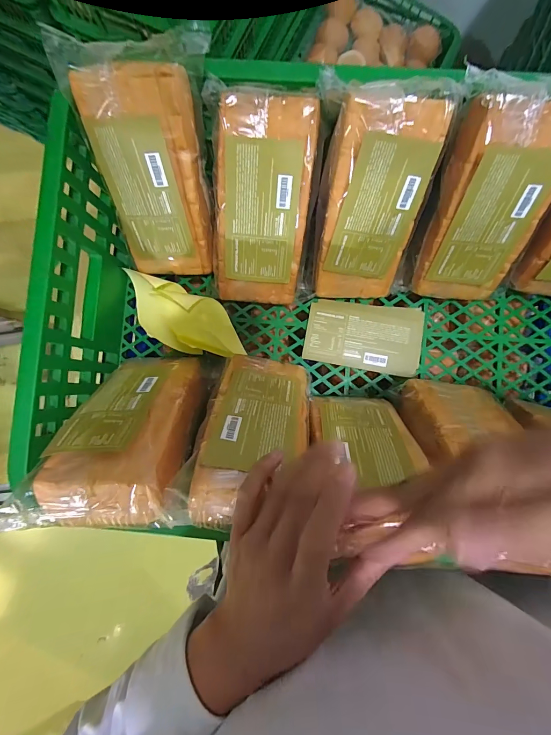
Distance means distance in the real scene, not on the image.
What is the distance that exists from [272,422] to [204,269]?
0.210 meters

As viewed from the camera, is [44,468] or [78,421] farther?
[78,421]

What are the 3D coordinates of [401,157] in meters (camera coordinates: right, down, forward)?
(0.108, -0.180, 0.289)

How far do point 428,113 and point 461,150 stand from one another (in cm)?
4.8

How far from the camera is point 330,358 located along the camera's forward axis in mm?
419

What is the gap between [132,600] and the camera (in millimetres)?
1749

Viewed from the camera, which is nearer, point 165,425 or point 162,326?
point 165,425

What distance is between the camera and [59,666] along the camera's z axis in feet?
5.042

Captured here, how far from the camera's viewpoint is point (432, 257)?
0.355 m

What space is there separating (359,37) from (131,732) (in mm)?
1404

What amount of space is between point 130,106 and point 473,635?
463 millimetres

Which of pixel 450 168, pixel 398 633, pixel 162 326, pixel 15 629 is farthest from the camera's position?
pixel 15 629

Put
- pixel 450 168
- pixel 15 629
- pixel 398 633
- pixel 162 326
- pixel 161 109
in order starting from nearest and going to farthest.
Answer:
pixel 398 633 → pixel 161 109 → pixel 450 168 → pixel 162 326 → pixel 15 629

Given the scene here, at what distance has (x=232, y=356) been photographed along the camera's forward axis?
0.398 meters

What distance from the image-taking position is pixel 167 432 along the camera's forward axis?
284 millimetres

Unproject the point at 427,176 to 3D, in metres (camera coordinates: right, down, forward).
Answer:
(0.136, -0.172, 0.303)

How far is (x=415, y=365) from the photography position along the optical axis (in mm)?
417

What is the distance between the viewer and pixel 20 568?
4.618ft

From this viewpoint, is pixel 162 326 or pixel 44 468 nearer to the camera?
pixel 44 468

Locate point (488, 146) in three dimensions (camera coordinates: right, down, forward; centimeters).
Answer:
(17.6, -18.2, 27.8)

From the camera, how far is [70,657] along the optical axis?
1570 mm

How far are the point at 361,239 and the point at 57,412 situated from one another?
1.134 feet

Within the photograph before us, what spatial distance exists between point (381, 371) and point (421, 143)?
0.236 meters
